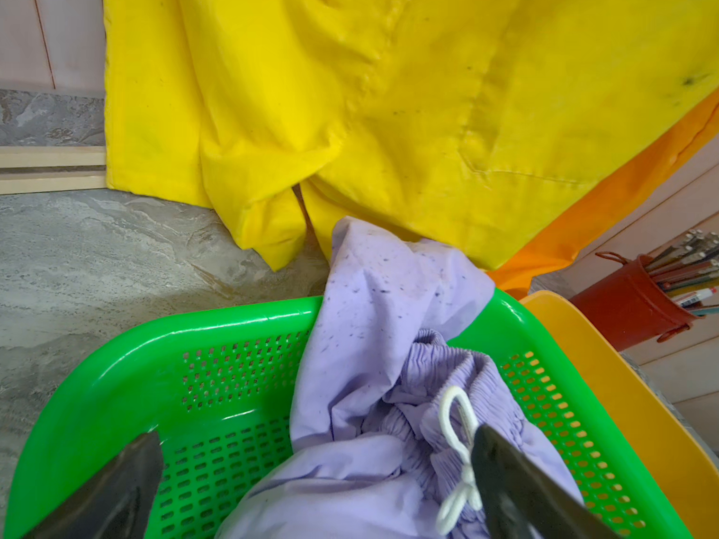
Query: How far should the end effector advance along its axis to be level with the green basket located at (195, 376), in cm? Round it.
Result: Roughly 9 cm ahead of the tips.
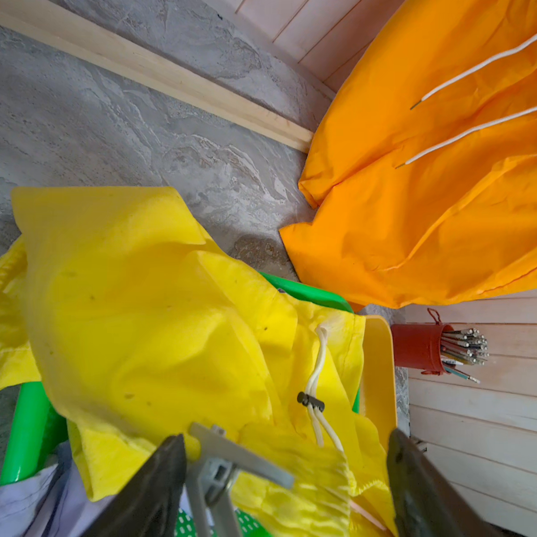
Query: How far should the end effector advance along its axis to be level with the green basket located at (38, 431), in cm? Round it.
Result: Roughly 7 cm ahead of the tips.
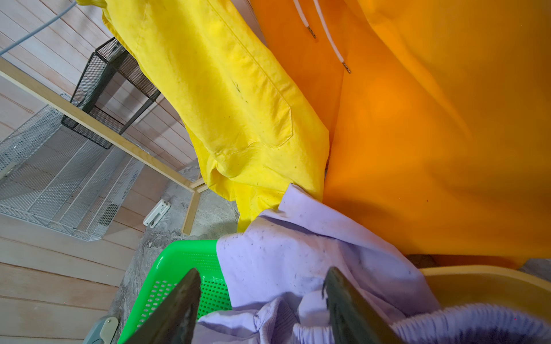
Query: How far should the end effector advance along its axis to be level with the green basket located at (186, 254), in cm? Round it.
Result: Roughly 21 cm ahead of the tips.
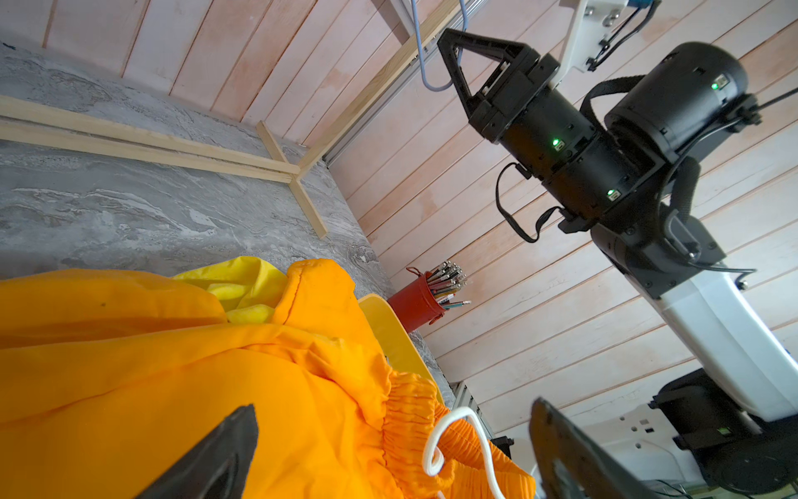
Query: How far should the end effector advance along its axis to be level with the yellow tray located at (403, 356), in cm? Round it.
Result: Roughly 32 cm ahead of the tips.
